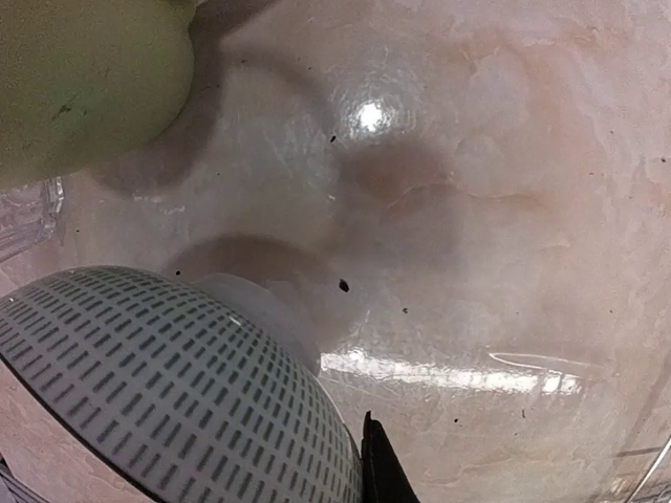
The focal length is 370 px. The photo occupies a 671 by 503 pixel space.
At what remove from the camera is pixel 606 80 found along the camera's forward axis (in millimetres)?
109

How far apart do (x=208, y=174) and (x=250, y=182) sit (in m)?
0.02

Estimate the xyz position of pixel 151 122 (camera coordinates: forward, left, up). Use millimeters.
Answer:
(111, 64, 45)

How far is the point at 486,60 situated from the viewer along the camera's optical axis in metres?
0.12

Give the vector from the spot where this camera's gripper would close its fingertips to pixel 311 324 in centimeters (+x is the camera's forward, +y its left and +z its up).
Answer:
(5.4, 1.1, 2.1)

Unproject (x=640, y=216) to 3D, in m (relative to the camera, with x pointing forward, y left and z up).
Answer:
(0.120, -0.128, 0.015)

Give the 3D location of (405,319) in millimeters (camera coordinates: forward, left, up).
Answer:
(143, -27, -26)

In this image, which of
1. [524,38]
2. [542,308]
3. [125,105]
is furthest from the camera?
[542,308]

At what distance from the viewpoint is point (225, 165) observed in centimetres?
13.6

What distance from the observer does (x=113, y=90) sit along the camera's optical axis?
0.253ft

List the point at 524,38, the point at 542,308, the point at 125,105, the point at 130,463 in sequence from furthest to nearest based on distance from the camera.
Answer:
the point at 542,308 → the point at 524,38 → the point at 125,105 → the point at 130,463

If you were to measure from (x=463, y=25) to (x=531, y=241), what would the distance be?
85mm

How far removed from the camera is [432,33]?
115mm

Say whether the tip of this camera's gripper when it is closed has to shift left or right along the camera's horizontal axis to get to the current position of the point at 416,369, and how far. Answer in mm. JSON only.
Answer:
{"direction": "right", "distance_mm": 32}

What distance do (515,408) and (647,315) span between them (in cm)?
7.8

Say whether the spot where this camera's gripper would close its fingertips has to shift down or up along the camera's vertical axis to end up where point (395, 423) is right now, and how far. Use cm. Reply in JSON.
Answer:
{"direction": "down", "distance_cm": 2.8}

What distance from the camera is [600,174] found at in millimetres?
119

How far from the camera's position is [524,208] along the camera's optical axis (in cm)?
12.7

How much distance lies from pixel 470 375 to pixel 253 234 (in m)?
0.11

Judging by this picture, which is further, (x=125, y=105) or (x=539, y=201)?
(x=539, y=201)

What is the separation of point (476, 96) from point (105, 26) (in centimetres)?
11.8

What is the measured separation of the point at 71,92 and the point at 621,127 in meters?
0.18

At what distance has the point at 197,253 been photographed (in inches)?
5.80

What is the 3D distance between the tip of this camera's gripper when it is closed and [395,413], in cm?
7.0

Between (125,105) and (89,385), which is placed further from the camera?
(125,105)

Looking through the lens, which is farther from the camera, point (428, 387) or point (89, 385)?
point (428, 387)

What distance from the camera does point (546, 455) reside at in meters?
0.15
